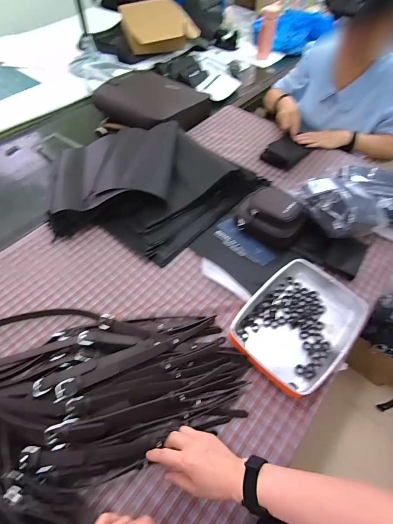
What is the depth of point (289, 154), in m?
0.96
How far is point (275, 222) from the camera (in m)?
0.71
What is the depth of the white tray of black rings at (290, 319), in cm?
62.8
